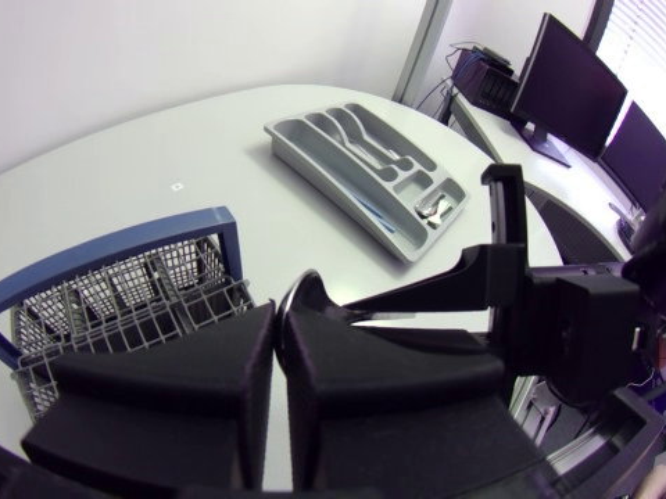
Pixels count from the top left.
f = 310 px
Q: Is the spot at (411, 121) in front of the spot at (278, 204), as seen from the camera? Return a boolean.
A: false
Q: Give the depth of the spot at (486, 257) relative to the camera.
A: 5.2 in
Q: Need depth of the spot at (207, 153) from the camera.
A: 21.1 in
Q: The spot at (380, 308) from the spot at (32, 395), distance?
A: 10.5 in
Q: Does the spot at (380, 308) or the spot at (36, 240) sit farther from the camera?
A: the spot at (36, 240)
Q: Find the depth of the spot at (32, 395).
A: 5.5 in
